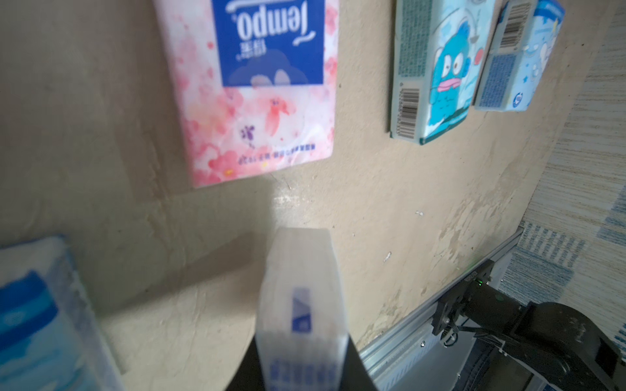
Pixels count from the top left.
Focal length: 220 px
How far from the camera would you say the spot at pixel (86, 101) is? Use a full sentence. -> The depth of the spot at pixel (86, 101) is 6.3 cm.
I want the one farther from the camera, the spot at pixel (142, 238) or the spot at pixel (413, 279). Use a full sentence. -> Of the pair the spot at pixel (142, 238) and the spot at pixel (413, 279), the one farther out is the spot at pixel (413, 279).
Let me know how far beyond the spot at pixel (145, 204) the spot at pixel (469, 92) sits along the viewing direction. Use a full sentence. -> Depth-wise, the spot at pixel (469, 92) exceeds the spot at pixel (145, 204) by 4.7 cm.
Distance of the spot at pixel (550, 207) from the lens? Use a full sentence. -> From the viewpoint of this photo, the spot at pixel (550, 207) is 49.5 cm away.
